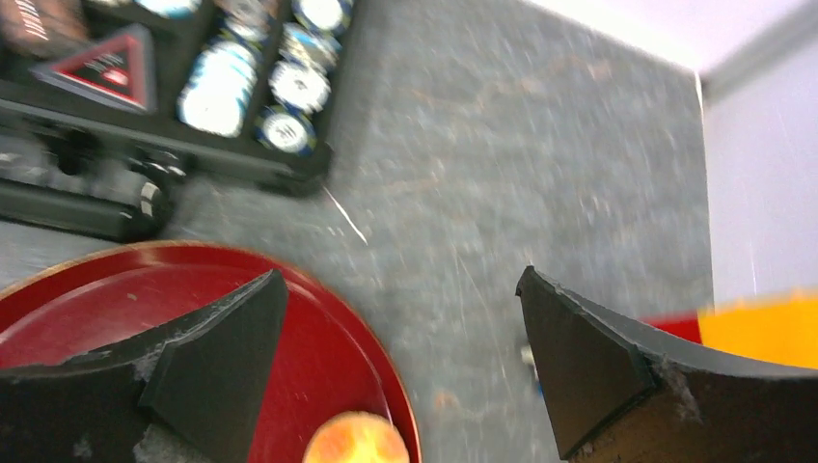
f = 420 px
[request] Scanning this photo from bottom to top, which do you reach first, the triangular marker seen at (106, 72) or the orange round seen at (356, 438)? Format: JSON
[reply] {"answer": "the orange round"}
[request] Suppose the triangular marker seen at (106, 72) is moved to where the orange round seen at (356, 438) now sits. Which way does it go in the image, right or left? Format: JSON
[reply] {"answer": "right"}
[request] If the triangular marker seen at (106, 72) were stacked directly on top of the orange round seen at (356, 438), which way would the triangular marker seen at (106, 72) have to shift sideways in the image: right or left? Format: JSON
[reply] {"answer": "right"}
